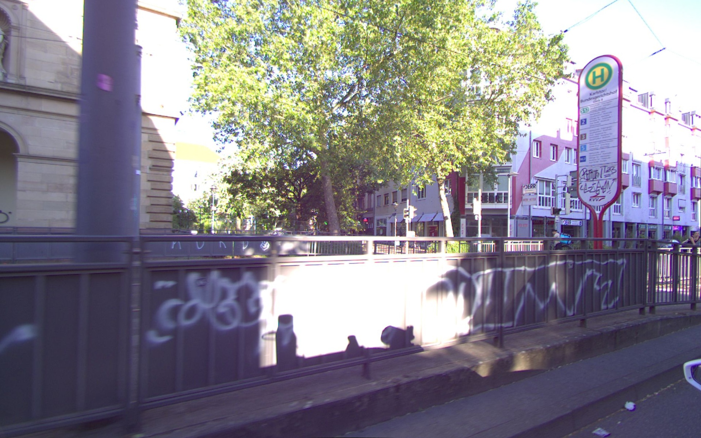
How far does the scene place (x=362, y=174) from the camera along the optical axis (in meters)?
45.2

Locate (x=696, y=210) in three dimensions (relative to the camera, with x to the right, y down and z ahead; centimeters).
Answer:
(4874, -154, 5101)

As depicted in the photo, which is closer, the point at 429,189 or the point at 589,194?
the point at 589,194

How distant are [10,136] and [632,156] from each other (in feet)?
176

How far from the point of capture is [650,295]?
15.9ft

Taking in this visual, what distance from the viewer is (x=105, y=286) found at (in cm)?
747

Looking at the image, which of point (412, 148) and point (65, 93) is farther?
point (412, 148)

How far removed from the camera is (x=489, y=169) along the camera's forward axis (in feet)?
94.0

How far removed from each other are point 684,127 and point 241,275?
63.3 m

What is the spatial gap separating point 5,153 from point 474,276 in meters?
21.5

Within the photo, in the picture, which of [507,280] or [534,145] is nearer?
[507,280]

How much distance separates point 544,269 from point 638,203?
49.4 m

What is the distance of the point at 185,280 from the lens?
877 centimetres

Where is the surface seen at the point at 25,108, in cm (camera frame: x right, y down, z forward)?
(-1267, -419, 1391)

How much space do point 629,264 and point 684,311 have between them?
1.50 metres

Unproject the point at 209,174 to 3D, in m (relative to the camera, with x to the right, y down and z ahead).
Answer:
(-26.75, -8.50, 66.91)

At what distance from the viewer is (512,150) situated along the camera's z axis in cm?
2509

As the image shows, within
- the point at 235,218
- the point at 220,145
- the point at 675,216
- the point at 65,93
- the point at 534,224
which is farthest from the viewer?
the point at 235,218

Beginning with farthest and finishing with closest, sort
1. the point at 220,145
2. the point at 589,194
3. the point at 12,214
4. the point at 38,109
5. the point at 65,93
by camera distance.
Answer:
the point at 220,145
the point at 12,214
the point at 38,109
the point at 589,194
the point at 65,93

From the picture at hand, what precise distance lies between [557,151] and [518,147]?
5.82 m

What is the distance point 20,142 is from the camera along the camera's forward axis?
13.8m

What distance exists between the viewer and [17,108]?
13.8 meters

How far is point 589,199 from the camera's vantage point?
4890 millimetres
